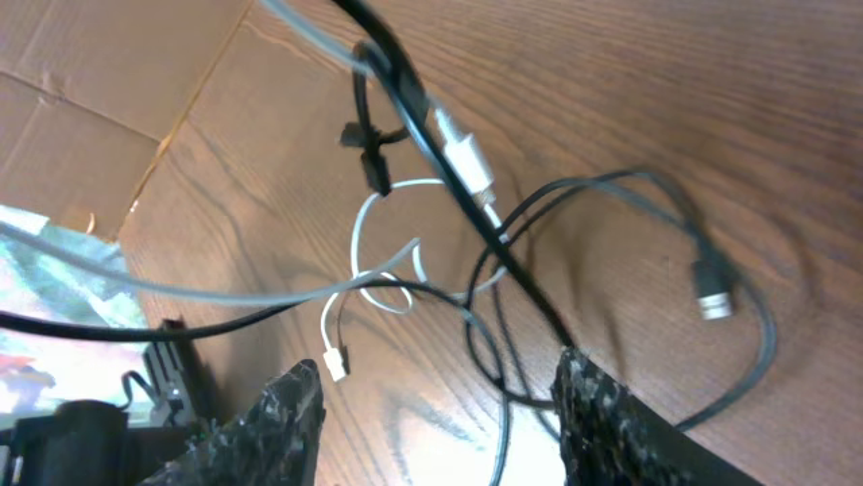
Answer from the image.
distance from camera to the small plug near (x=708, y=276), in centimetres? That's 24.7 centimetres.
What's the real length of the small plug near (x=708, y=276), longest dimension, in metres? 0.032 metres.
